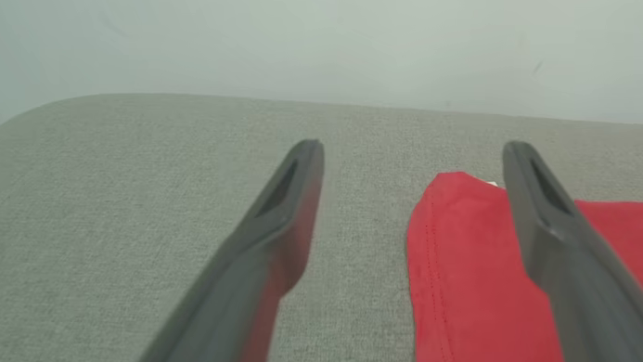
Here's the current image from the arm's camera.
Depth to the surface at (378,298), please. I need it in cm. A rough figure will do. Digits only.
25
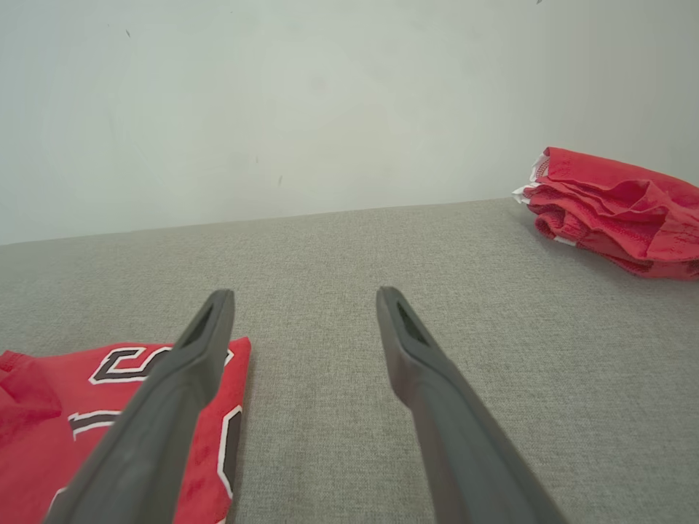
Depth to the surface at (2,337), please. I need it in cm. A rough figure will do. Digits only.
26
